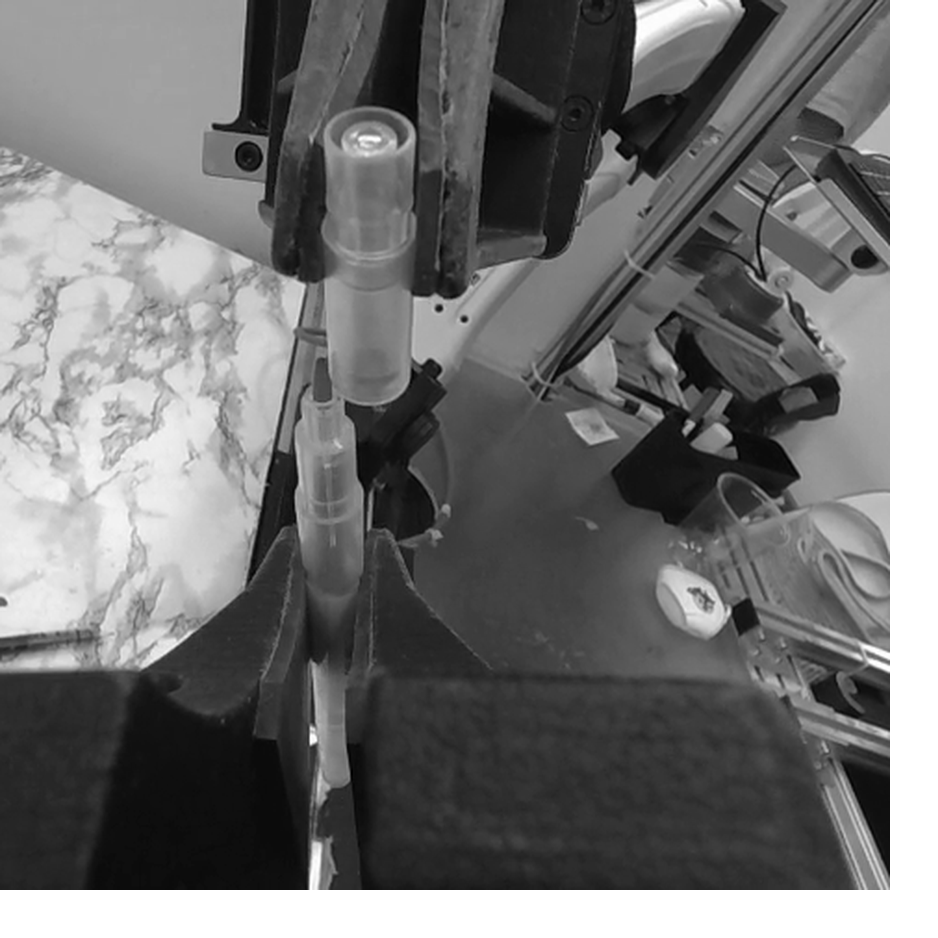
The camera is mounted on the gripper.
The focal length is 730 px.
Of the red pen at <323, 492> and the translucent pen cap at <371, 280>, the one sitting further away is the red pen.
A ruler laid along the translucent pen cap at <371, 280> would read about 33 millimetres.
